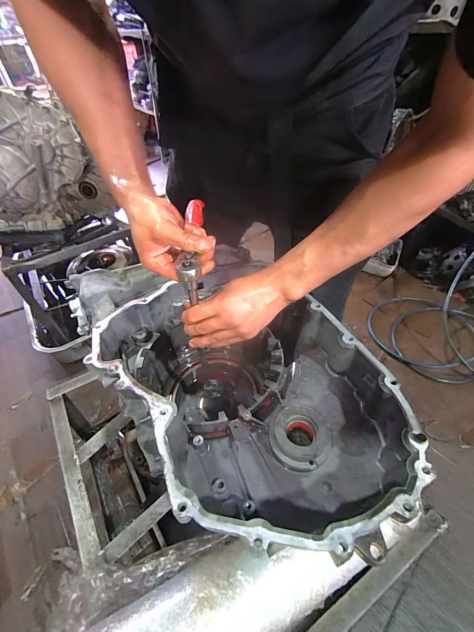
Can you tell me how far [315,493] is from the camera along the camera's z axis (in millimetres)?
346

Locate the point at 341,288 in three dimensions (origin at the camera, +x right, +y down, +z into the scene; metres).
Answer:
(0.188, -0.049, 0.511)

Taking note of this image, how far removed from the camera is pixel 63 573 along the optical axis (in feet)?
2.28

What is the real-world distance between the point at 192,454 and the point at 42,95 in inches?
38.89

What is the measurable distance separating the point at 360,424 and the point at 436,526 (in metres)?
0.23

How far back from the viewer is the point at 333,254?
0.33 meters

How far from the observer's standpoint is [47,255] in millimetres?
883

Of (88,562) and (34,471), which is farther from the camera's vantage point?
(34,471)

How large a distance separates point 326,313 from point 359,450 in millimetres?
208

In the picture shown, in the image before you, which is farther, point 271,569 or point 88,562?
point 88,562

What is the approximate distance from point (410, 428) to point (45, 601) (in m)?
0.92

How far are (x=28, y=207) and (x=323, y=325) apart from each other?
3.281 ft

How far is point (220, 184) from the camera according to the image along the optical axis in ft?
1.57

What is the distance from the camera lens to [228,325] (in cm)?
36.0

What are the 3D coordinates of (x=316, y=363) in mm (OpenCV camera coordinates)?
(135, 80, 478)

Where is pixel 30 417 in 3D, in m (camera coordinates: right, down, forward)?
(-0.710, 0.350, 0.973)

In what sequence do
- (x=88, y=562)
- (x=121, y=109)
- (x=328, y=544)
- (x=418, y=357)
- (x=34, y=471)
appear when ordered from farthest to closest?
(x=418, y=357) → (x=34, y=471) → (x=88, y=562) → (x=121, y=109) → (x=328, y=544)

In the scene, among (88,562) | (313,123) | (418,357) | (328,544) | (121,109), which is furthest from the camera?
(418,357)

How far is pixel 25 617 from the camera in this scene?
65.0cm

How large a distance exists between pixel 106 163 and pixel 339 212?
285 mm

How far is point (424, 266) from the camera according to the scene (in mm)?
1382

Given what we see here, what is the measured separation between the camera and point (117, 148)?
0.34m

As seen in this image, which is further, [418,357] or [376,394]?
[418,357]
